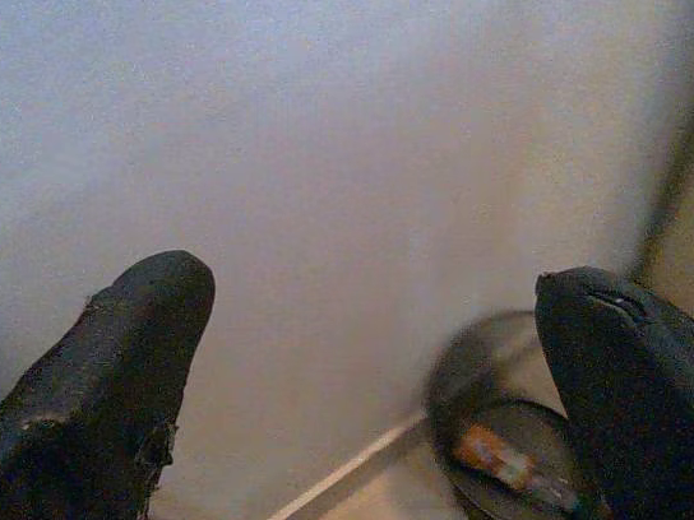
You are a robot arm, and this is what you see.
> Taking pixel (623, 360) as the reference, how far behind it is pixel (430, 26) in depth? [centimeters] Round it.
25
> If I'm looking through this camera, how far away is pixel (401, 450)? [centimeters] Round it.
79
> What's the length of the vector from pixel (628, 432) to pixel (448, 125)? [centimeters] Round it.
36
> Pixel (558, 87) to pixel (24, 176), how far? [centimeters] Round it.
41
> Depth to pixel (628, 432), please. [centimeters] Round it.
8
> For this image, determine the depth of pixel (448, 125). [centimeters] Round it.
41
> Less than 70 centimeters from the camera: is that where pixel (558, 87) is? Return a boolean.
true
> camera to pixel (24, 176) distance pls
[centimeters] Round it.
24
